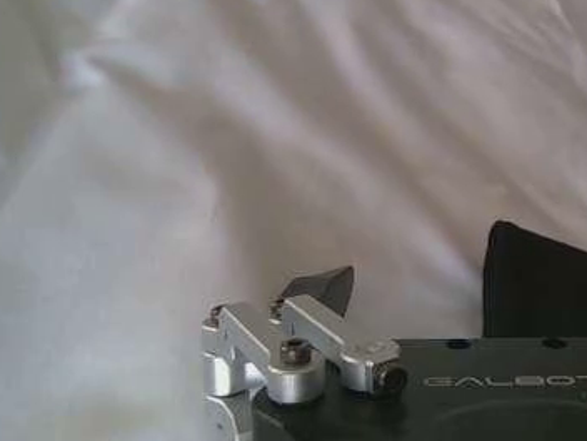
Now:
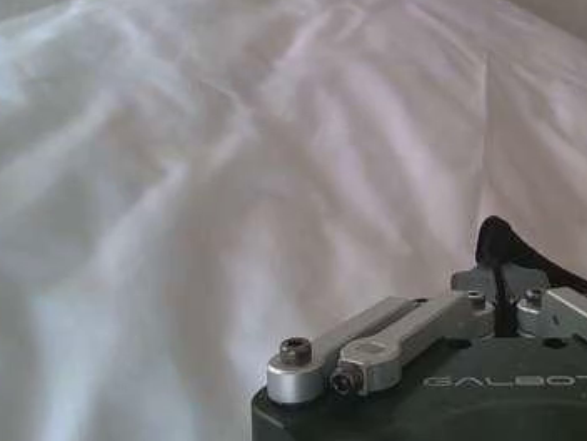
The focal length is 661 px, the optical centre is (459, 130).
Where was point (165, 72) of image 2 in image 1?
out of view
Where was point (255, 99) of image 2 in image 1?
out of view
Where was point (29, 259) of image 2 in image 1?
out of view
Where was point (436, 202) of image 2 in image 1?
out of view
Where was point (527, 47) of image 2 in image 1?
out of view
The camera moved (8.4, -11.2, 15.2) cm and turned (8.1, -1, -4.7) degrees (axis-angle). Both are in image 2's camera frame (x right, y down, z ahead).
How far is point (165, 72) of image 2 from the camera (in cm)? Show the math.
Same point in image 1: out of view, so can't triangulate
Depth by eye: about 52.4 cm
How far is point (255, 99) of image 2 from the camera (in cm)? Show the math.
Same point in image 1: out of view, so can't triangulate
Depth by eye: about 54.9 cm
